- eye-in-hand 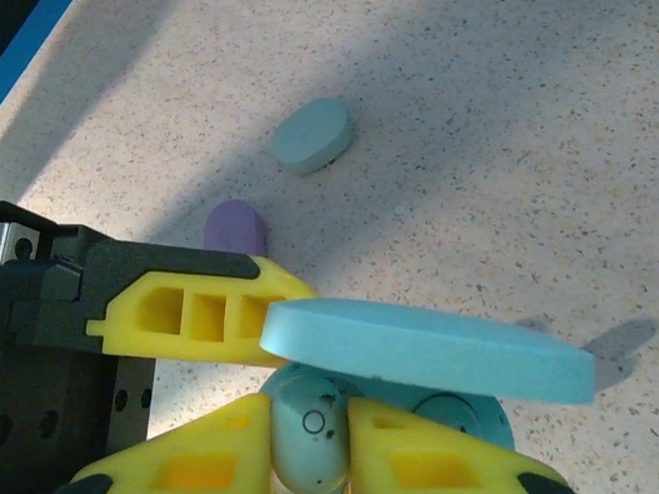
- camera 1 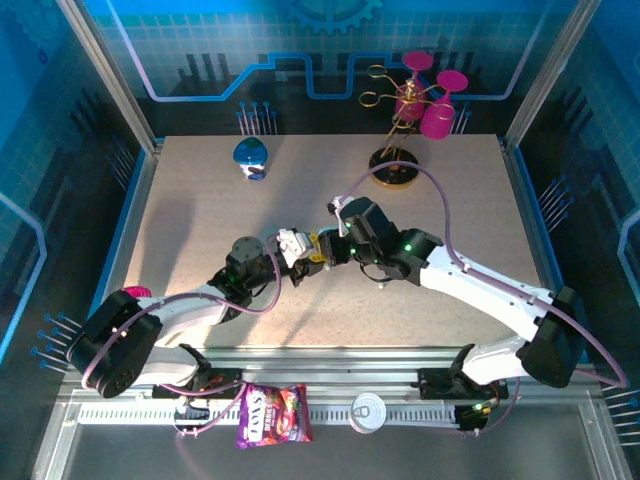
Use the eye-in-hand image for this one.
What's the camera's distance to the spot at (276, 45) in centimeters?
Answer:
41.1 centimetres.
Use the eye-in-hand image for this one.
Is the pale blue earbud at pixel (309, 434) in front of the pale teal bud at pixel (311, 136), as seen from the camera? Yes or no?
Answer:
Yes.
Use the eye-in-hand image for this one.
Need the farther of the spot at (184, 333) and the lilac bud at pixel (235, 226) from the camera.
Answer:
The lilac bud at pixel (235, 226).
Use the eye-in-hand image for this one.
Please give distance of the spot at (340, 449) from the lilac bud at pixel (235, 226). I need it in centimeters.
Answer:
26.2 centimetres.
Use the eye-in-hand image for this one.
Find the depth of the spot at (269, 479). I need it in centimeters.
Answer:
6.8 centimetres.
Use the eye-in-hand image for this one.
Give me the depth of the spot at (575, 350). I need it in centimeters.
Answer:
8.1 centimetres.
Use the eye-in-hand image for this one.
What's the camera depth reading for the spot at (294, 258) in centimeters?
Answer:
34.1 centimetres.
